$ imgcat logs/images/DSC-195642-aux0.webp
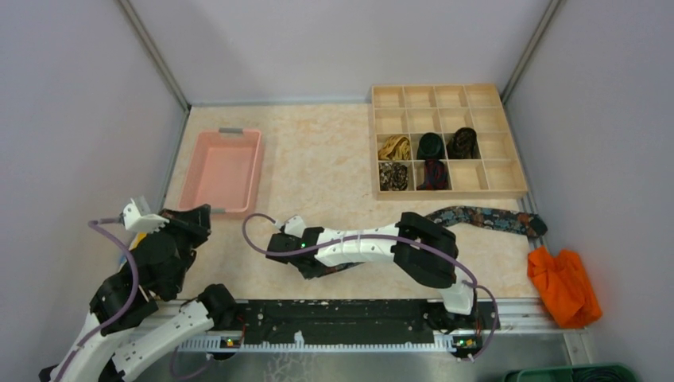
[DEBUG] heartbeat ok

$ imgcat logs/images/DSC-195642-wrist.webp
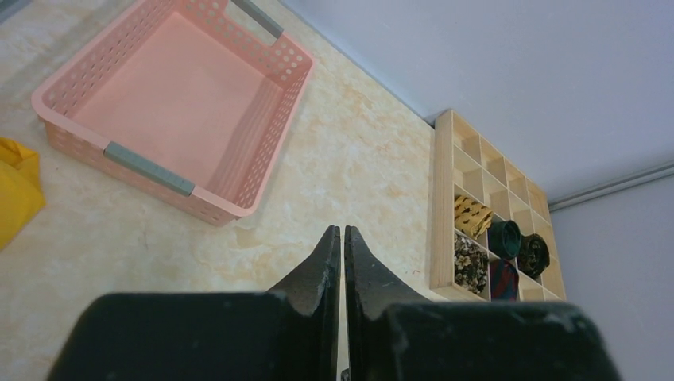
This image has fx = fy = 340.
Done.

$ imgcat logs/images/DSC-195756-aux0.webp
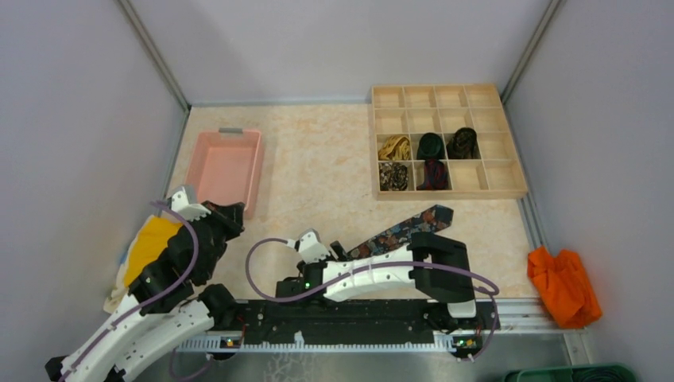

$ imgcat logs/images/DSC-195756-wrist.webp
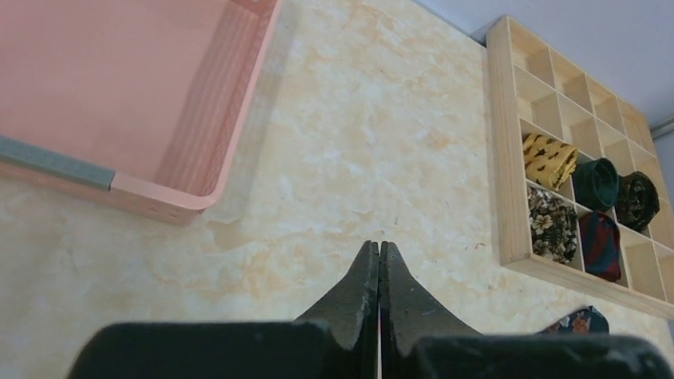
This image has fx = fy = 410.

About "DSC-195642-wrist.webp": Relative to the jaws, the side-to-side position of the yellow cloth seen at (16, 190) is 26.8 centimetres left.
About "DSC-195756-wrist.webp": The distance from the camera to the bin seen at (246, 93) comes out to 32.9 centimetres.
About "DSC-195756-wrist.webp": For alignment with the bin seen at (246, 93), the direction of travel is left.
